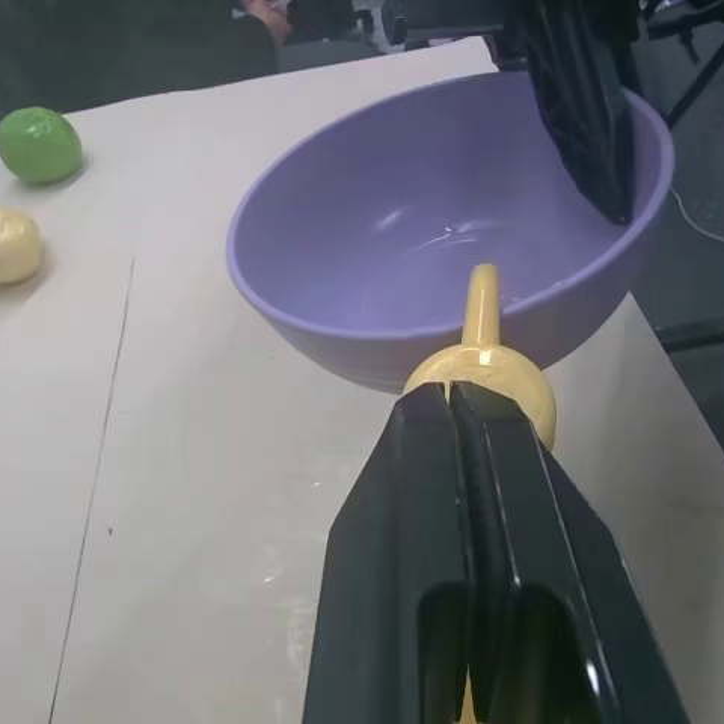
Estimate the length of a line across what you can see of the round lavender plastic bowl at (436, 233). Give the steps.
Actual size ≈ 13.3 cm
Edges: (229, 268), (663, 195)
Size in pixels = √((663 - 229)² + (268 - 195)²) = 440 px
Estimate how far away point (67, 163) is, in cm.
59.5
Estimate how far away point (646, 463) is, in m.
0.321
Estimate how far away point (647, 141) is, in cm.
17.5
